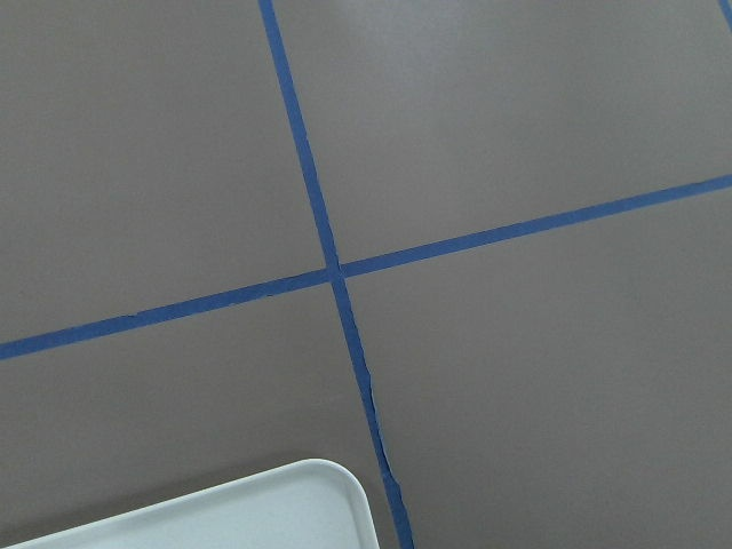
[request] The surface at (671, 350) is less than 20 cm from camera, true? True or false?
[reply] False.
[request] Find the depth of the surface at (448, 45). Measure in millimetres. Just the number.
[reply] 415
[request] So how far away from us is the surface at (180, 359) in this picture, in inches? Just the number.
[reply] 13.4
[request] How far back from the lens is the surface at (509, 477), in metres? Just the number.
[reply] 0.357
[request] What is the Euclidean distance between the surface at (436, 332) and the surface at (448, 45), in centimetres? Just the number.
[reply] 22.5
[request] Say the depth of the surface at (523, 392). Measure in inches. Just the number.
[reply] 14.6
